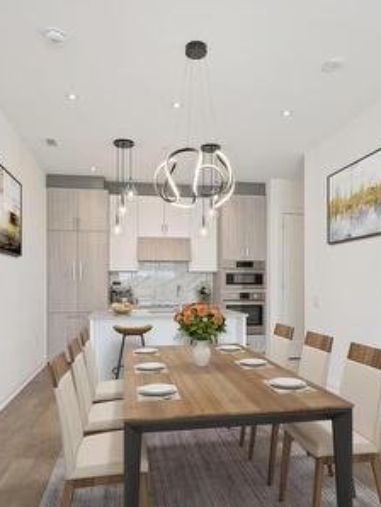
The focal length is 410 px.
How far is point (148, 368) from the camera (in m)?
2.441
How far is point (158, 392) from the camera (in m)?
1.877
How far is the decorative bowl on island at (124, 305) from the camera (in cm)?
449.8
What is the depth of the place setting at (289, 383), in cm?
203.4
